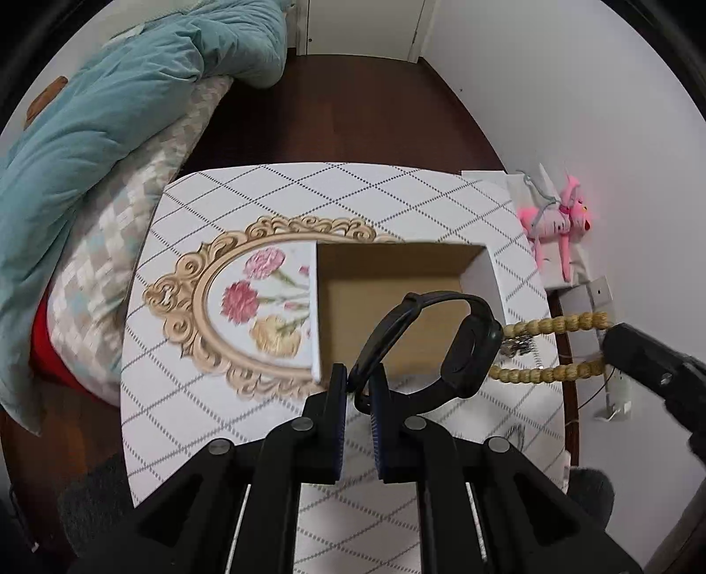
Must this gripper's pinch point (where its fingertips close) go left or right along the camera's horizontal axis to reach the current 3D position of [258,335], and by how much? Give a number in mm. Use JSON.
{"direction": "left", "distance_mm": 100}

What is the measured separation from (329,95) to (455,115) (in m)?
0.720

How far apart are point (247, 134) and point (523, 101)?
118.9 centimetres

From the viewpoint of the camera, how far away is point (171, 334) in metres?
0.251

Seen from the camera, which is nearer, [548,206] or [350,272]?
[350,272]

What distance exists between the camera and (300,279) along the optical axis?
11.47 inches

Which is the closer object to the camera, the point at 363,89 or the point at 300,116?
the point at 300,116

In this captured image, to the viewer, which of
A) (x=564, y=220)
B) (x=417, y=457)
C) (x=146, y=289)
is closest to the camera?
(x=417, y=457)

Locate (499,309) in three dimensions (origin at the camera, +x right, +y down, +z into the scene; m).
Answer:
(0.139, 0.009, 0.235)

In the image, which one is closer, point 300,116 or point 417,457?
point 417,457

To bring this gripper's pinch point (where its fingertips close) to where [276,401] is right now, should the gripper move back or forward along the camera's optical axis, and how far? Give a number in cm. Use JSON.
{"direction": "forward", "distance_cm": 11.4}

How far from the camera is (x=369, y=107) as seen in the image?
1124 millimetres

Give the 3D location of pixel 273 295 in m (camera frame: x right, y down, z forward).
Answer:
(-0.089, -0.005, 0.282)

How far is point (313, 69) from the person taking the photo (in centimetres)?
126.5

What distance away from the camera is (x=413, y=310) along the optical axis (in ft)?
0.387

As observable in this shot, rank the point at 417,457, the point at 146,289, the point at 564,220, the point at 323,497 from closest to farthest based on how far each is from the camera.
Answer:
1. the point at 417,457
2. the point at 323,497
3. the point at 146,289
4. the point at 564,220

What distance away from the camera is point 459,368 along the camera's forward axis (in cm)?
11.2

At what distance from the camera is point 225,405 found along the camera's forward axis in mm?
236

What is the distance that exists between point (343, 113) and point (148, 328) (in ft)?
4.146

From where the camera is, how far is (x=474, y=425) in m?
0.257

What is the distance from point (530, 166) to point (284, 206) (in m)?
0.988

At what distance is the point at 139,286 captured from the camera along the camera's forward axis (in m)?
0.262

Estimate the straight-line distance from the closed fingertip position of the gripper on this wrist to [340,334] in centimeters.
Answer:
14.5

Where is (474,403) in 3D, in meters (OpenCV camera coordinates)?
(0.132, 0.115, 0.266)

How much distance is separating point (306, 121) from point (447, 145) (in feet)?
2.195

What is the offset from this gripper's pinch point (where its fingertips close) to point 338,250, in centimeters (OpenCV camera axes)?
(-1.5, -8.0, 11.4)

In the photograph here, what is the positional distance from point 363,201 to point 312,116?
104.6 cm
